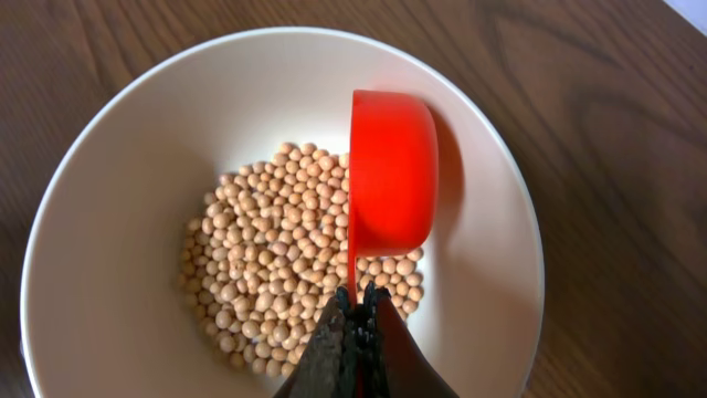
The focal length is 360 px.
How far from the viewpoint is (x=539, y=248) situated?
0.374 ft

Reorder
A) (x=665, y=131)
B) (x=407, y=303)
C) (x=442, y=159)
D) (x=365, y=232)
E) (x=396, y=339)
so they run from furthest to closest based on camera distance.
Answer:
(x=665, y=131)
(x=407, y=303)
(x=442, y=159)
(x=365, y=232)
(x=396, y=339)

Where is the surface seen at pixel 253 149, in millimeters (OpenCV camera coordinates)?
(-49, -24, 180)

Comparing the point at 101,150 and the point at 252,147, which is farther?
the point at 252,147

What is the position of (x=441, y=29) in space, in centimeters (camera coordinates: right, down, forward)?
(6.5, -11.9, 25.3)

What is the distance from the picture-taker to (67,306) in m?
0.121

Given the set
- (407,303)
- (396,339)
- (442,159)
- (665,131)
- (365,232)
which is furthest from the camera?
(665,131)

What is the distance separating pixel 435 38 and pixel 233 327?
224 millimetres

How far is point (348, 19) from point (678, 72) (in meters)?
0.232

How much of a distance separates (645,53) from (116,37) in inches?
14.66

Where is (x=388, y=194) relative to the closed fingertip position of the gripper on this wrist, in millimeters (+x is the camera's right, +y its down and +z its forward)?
(12, -36, 17)

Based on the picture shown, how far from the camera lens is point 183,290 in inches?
6.61

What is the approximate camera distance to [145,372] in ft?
0.445

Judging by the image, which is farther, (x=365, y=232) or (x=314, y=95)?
(x=314, y=95)

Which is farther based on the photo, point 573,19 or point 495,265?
point 573,19

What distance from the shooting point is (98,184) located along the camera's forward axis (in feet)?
0.434

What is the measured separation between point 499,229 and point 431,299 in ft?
0.181

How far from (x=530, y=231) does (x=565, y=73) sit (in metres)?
0.185

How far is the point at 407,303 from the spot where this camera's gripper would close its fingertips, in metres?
0.080

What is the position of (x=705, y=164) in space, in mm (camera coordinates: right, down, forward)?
(230, -21, 231)

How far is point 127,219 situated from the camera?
14.6cm

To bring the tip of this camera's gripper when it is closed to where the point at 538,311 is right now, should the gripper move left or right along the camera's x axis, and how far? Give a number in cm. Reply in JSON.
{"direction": "right", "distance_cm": 5.8}

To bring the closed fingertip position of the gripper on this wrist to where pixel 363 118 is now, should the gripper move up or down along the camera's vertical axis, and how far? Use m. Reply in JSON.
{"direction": "up", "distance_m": 0.061}

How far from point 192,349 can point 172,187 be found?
0.239 feet

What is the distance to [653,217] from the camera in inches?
8.76

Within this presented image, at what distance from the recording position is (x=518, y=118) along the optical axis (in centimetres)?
23.7

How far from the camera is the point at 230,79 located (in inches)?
5.72
